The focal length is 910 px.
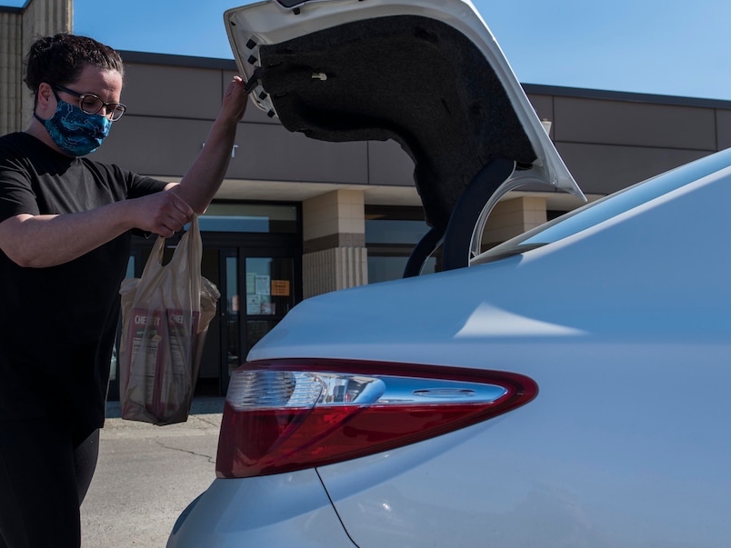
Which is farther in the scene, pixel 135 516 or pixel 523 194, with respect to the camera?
pixel 523 194

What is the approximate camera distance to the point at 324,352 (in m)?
1.64

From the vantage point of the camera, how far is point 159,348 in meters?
2.61

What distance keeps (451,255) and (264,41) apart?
2.47 ft

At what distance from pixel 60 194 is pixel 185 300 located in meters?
0.48

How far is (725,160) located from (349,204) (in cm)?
1177

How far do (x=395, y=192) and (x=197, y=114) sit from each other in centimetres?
335

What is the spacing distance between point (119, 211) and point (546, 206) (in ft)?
47.4

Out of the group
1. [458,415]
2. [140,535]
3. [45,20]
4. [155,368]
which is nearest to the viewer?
[458,415]

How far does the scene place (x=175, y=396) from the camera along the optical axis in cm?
259

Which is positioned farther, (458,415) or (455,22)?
(455,22)

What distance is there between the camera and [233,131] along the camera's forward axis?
2.80 m

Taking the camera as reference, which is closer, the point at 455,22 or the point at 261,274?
the point at 455,22

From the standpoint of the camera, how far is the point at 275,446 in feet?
5.26

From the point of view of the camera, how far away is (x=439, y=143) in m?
2.97

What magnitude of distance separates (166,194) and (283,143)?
10691mm

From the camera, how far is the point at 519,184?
2.23 m

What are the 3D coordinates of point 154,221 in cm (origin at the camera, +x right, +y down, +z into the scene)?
(-50, -13, 214)

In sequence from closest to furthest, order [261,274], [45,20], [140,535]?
[140,535], [45,20], [261,274]

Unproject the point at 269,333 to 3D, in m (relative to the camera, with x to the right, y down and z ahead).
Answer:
(-0.20, 0.12, 1.88)

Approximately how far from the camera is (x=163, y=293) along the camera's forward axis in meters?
2.67

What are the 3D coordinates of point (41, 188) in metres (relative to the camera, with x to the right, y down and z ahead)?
(-0.85, -0.22, 2.34)

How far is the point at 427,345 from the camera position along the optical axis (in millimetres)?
1598
